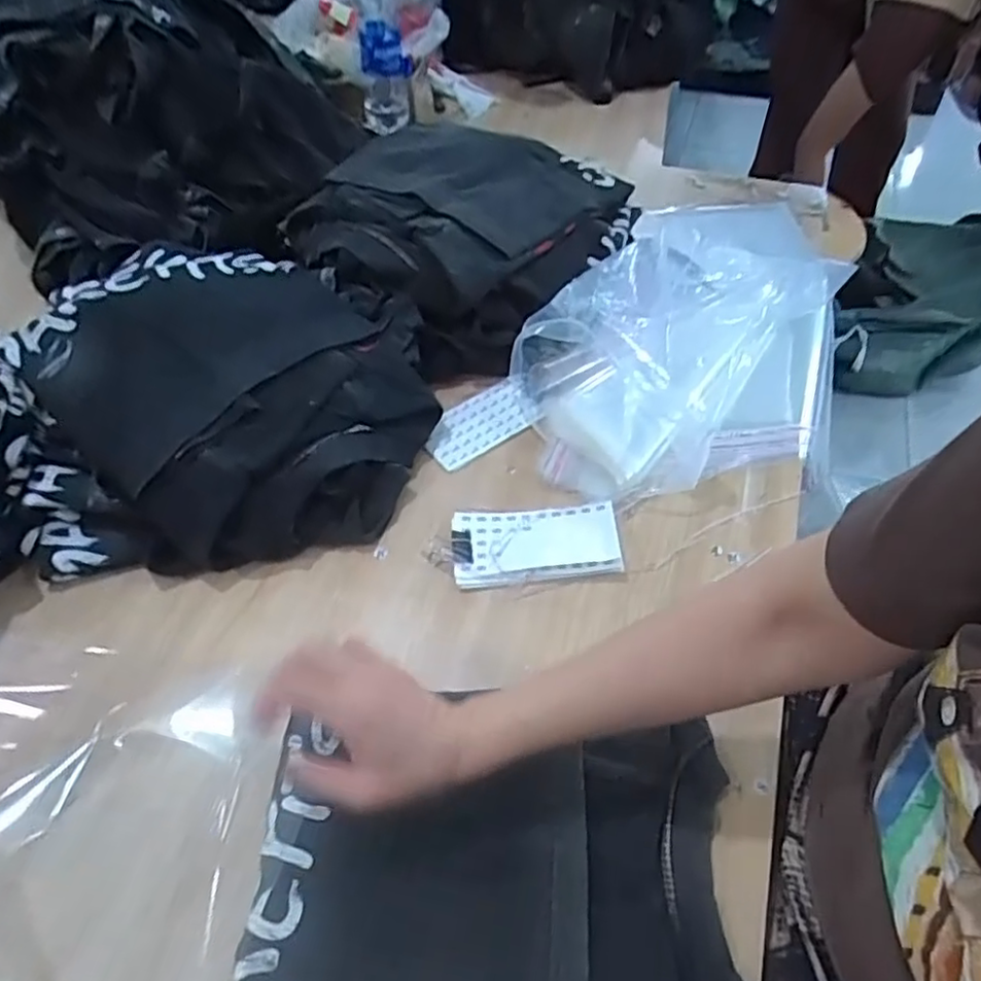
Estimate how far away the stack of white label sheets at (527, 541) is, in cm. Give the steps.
Edges: (450, 550), (619, 538)
Physical size ≈ 14.8 cm
Size in pixels = √((619 − 450)² + (550 − 538)²) = 169 px
Focal length ≈ 680 px
Distance from the camera = focal length × physical size ÷ size in pixels = 680 × 14.8 ÷ 169 = 59.6 cm
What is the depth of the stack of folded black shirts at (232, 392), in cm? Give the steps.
Edges: (42, 405), (440, 407)
Physical size ≈ 37.2 cm
Size in pixels = √((440 − 42)² + (407 − 405)²) = 398 px
Distance from the camera = focal length × physical size ÷ size in pixels = 680 × 37.2 ÷ 398 = 63.6 cm
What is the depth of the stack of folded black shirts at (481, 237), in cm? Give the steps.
Edges: (614, 177), (427, 380)
Physical size ≈ 31.5 cm
Size in pixels = √((614 − 427)² + (380 − 177)²) = 276 px
Distance from the camera = focal length × physical size ÷ size in pixels = 680 × 31.5 ÷ 276 = 77.6 cm
